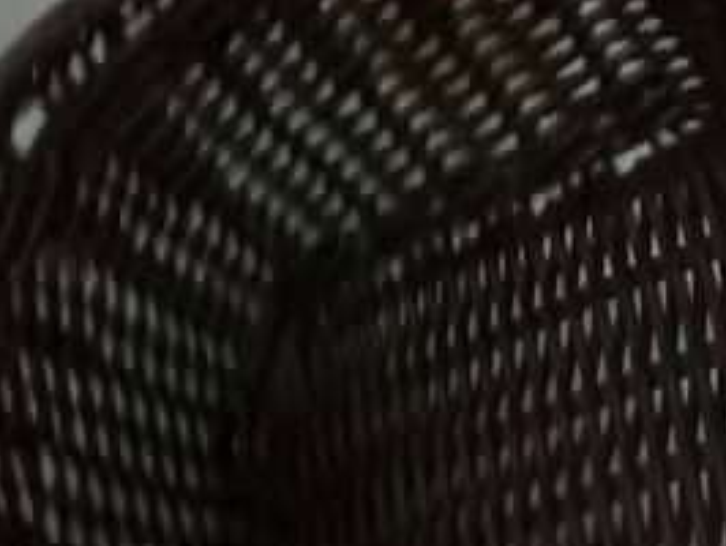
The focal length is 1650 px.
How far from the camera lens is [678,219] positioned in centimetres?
33.7

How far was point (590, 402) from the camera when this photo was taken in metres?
0.325

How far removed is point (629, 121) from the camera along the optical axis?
1.139 ft

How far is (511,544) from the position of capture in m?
0.315

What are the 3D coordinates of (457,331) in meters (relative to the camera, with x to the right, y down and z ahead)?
(0.020, 0.012, 0.344)

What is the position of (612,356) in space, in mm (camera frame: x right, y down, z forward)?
(50, 17, 328)

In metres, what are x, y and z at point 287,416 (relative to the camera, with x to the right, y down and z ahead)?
(-0.016, 0.030, 0.349)

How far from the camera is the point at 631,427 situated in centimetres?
31.9

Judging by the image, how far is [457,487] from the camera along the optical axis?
326 millimetres

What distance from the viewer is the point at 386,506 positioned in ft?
1.082

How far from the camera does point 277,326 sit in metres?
0.361

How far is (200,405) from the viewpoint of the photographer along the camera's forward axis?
1.130 ft
